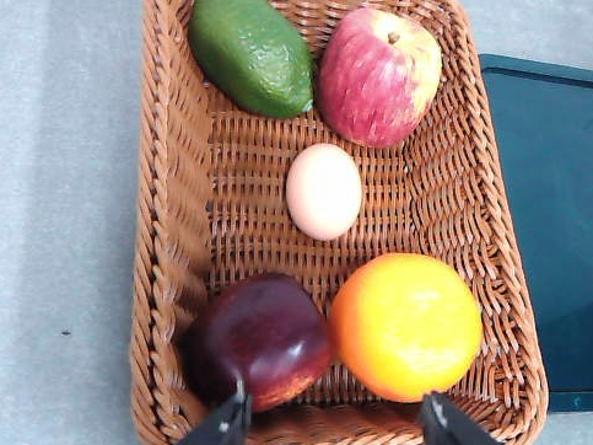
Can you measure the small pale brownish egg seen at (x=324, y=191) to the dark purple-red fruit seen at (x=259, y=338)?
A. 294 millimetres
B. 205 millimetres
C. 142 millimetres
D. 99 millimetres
D
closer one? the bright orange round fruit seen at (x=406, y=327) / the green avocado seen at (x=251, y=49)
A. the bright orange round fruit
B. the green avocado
A
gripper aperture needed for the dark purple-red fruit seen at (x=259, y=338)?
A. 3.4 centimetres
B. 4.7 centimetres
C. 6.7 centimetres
C
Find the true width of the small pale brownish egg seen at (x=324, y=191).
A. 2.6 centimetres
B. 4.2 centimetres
B
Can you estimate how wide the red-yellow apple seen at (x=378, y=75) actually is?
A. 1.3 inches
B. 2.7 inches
B
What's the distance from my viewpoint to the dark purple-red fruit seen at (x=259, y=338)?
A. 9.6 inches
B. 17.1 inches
A
